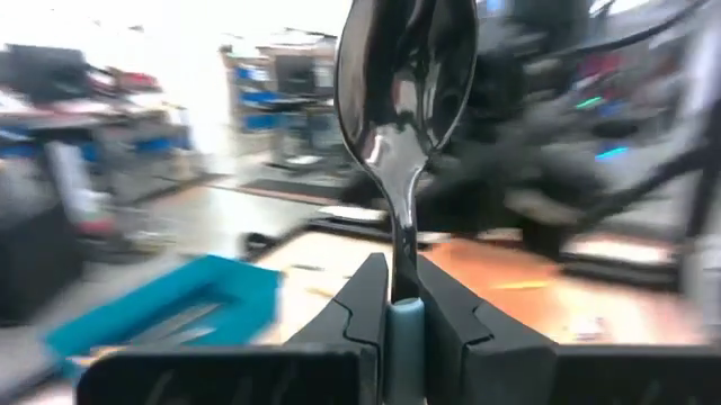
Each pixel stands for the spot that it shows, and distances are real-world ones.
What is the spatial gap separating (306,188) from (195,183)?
4.775 ft

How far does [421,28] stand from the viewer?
104 millimetres

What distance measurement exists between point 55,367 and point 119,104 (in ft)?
11.507

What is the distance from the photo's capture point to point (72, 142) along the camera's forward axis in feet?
9.664

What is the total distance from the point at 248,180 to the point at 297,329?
4218 mm

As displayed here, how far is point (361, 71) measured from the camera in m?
0.103

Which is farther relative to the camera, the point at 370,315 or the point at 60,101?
the point at 60,101

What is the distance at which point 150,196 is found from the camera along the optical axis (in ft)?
13.056

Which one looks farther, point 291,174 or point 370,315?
point 291,174

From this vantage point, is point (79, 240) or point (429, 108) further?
point (79, 240)

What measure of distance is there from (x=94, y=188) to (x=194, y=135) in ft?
5.088

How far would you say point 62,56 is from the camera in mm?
2691

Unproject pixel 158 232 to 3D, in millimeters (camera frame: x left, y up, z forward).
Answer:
(1782, -230, 3145)

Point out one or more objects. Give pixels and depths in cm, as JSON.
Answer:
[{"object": "blue-handled spoon", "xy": [403, 113], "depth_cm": 10.9}]

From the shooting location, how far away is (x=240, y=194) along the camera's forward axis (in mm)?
4144

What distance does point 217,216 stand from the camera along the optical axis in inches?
135.93

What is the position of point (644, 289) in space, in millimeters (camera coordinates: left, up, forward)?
(-472, -141, 605)

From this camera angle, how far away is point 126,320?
0.532 metres
